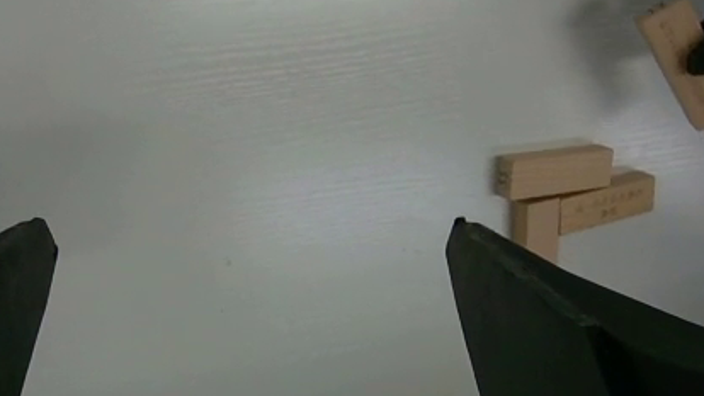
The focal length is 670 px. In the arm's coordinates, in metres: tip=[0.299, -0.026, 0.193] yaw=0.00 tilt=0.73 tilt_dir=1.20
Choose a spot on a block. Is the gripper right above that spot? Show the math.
Block: at (672, 31)
Spot straight below the gripper: (143, 118)
Error right in the image ~ 0.275 m
Error up in the image ~ 0.039 m
Image right, in the arm's axes = (cos(yaw), sin(yaw)) = (cos(0.00), sin(0.00)) = (1.000, 0.000)
Image up, in the arm's axes = (-sin(yaw), cos(yaw)) = (0.000, 1.000)
Move = error right * image right + error up * image up = 0.275 * (1.000, 0.000) + 0.039 * (0.000, 1.000) = (0.275, 0.039) m
New position = tip + move = (0.299, -0.026) + (0.275, 0.039) = (0.574, 0.013) m
Distance to move = sqrt(0.275**2 + 0.039**2) = 0.278 m
Lined up (within 0.02 m)? 0.278 >= 0.02, so no
